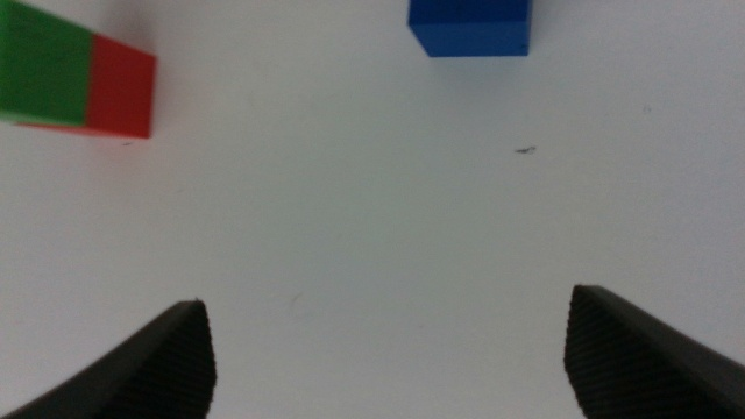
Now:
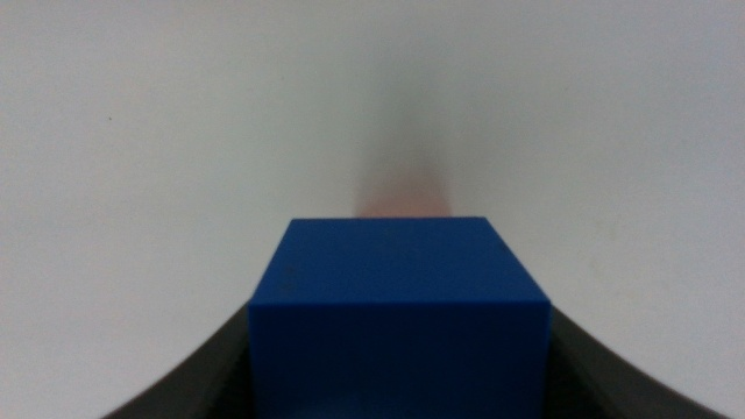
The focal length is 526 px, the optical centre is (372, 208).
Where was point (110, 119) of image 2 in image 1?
out of view
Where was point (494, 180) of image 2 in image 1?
[204, 16]
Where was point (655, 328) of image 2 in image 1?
[313, 145]
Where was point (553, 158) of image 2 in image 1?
[247, 0]
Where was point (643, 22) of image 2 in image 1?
out of view
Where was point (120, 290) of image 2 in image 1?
out of view
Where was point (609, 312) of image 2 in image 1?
[279, 128]
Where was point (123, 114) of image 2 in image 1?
out of view
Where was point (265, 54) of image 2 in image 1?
out of view
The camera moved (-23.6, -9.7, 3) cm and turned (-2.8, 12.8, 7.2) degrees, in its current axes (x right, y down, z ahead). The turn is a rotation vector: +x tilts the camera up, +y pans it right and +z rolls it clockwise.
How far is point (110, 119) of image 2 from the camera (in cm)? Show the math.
Match in image 1: out of view, so can't triangulate
Depth by eye ≈ 24.8 cm
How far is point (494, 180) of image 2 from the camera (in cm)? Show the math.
Match in image 1: (204, 16)
Lens distortion: small
Corrected for the turn = (204, 16) rotated by (2.8, -12.8, -7.2) degrees = (28, -4)
Parallax in x = 28 - 494 = -466 px
Pixels from centre = 28 - 372 = -344 px
Depth = (focal length × move right - pixels from centre × move ahead) / parallax = (526 × (-23.6) - (-344) × 3) / (-466) = (-12413.6 - (-1032)) / (-466) = -11381.6 / (-466) = 24.4 cm
